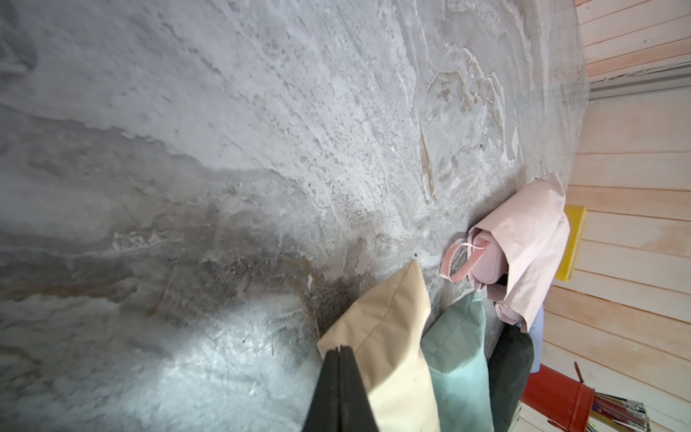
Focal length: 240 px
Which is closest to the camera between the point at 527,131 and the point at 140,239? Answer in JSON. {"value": "point at 140,239"}
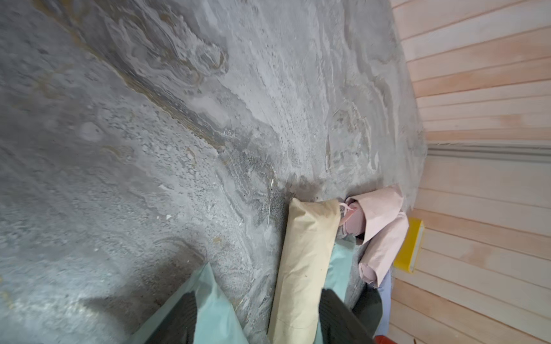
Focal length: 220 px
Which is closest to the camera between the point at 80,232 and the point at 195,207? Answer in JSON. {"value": "point at 80,232"}
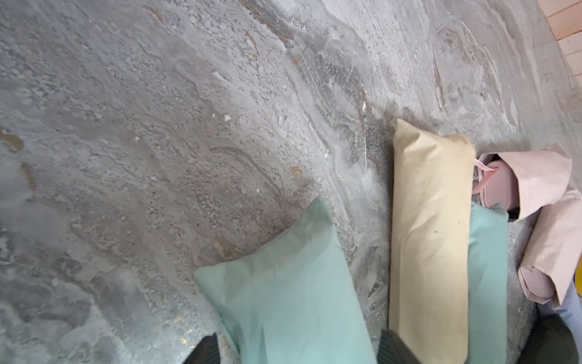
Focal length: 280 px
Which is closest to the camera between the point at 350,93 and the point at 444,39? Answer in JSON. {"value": "point at 350,93"}
